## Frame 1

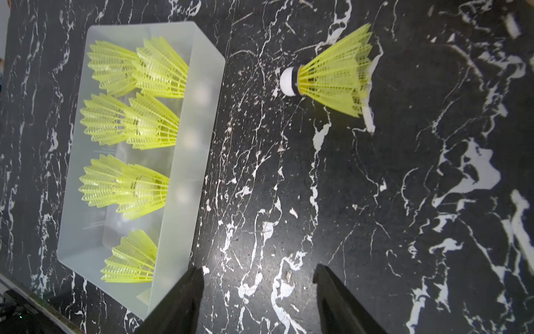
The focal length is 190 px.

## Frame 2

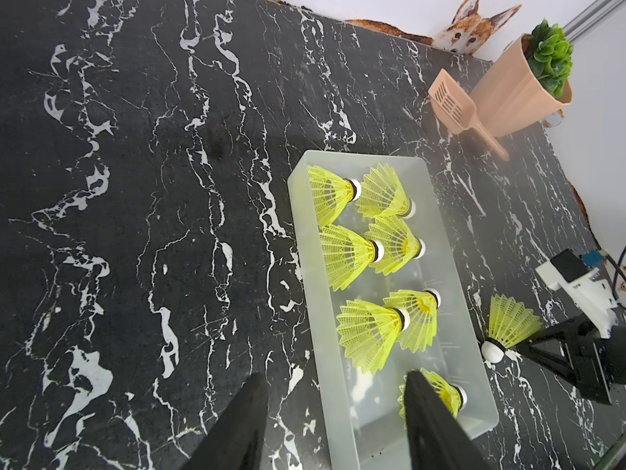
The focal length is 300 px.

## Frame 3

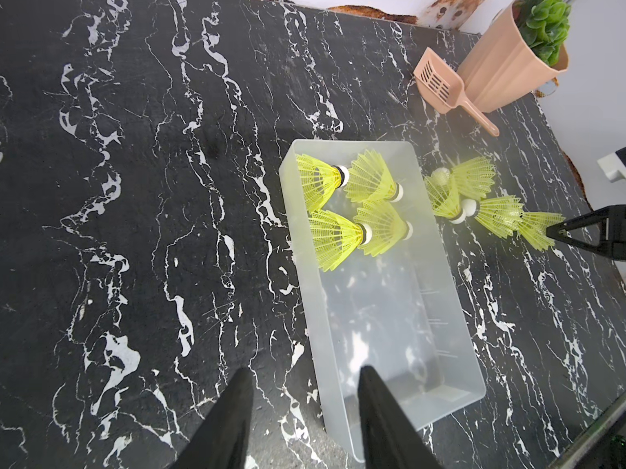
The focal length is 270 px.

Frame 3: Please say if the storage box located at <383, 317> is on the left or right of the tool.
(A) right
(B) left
(A) right
